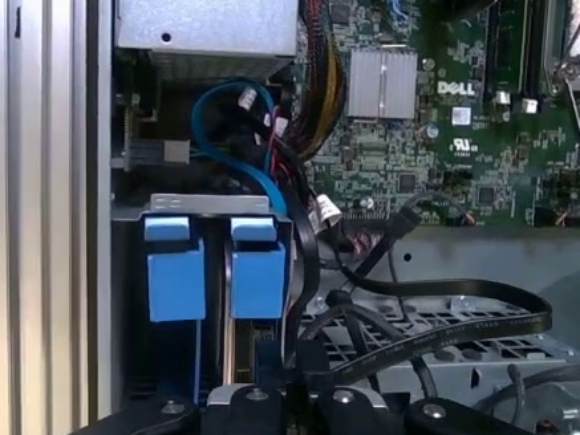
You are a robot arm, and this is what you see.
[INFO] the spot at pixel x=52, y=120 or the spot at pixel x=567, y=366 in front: the spot at pixel x=567, y=366
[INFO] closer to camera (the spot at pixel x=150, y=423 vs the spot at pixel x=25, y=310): the spot at pixel x=150, y=423
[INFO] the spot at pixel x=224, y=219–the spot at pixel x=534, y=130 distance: 26.2 cm
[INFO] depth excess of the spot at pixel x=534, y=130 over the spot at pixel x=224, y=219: 16.8 cm
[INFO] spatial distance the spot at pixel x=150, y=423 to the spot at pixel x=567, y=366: 22.8 cm
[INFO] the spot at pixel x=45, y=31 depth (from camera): 31.3 cm
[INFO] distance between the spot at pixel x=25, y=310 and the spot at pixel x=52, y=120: 12.6 cm
